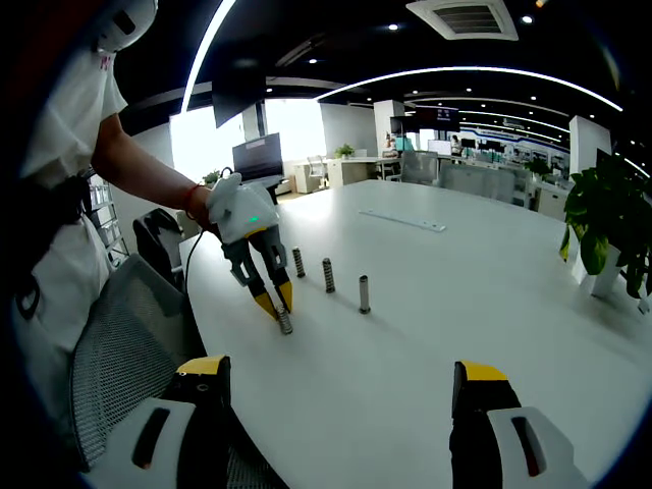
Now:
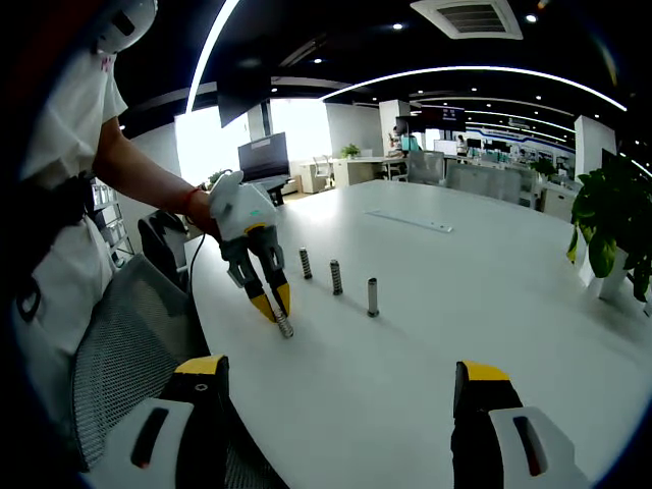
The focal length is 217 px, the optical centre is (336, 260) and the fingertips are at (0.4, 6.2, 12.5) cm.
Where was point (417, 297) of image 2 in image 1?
[410, 295]
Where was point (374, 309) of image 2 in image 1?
[366, 306]
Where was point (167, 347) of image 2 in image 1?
[163, 347]
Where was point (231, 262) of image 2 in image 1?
[233, 261]
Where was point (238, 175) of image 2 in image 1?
[237, 177]
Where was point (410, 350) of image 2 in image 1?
[403, 348]
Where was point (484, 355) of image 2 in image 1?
[480, 354]
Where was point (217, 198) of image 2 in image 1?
[216, 202]
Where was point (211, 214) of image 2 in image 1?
[210, 219]
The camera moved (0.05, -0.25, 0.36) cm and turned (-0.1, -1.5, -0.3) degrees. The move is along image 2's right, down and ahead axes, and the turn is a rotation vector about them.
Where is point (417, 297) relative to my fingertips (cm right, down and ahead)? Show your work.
In image 1: (410, 295)
Lens distortion: small
Corrected for the turn = (410, 295) rotated by (0.1, 1.5, 0.3) degrees = (416, 295)
Disparity in y = 295 − 297 = -2 px, too small to triangulate
Depth ≈ 31.5 cm
Right of the camera ≈ 12.5 cm
Down from the camera ≈ 5.8 cm
From the fingertips = (right, down, depth) − fingertips = (12.5, 5.8, 31.5) − (0.4, 6.2, 12.5) = (12.1, -0.4, 19.0) cm
Between the fingers? no
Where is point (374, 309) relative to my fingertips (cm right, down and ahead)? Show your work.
In image 1: (366, 306)
Lens distortion: small
Corrected for the turn = (366, 306) rotated by (0.1, 1.5, 0.3) degrees = (372, 306)
Disparity in y = 306 − 309 = -3 px, too small to triangulate
Depth ≈ 29.1 cm
Right of the camera ≈ 5.2 cm
Down from the camera ≈ 6.7 cm
From the fingertips = (right, down, depth) − fingertips = (5.2, 6.7, 29.1) − (0.4, 6.2, 12.5) = (4.8, 0.5, 16.6) cm
Between the fingers? no
